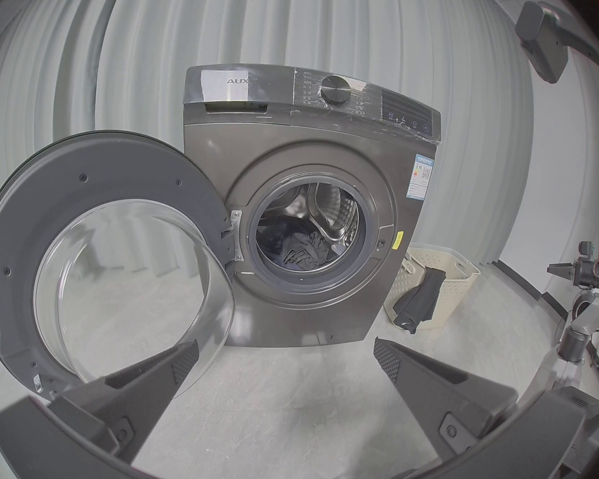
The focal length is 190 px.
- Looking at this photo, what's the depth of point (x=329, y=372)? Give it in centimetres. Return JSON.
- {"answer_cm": 58.2}
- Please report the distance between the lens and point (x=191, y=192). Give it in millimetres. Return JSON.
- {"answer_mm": 257}
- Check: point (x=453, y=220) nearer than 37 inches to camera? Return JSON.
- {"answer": false}
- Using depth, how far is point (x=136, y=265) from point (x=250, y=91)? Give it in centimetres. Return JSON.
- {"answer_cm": 108.3}
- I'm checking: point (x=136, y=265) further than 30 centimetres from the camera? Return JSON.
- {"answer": true}
